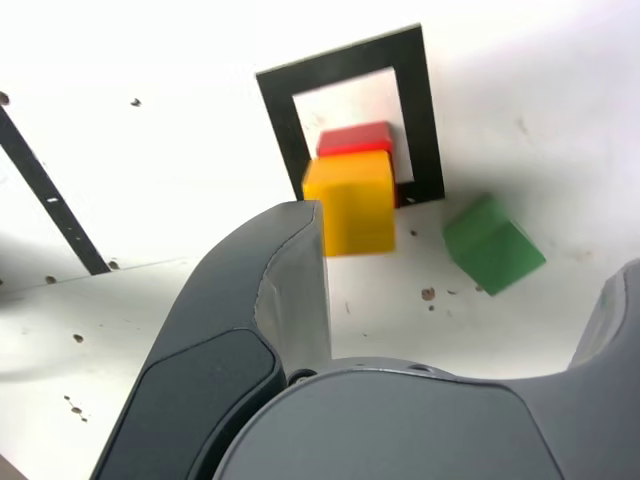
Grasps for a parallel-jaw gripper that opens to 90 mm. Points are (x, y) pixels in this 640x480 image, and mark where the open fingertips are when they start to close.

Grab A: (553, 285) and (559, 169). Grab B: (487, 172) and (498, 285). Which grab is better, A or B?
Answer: B

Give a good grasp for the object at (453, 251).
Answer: [[435, 244], [538, 221]]

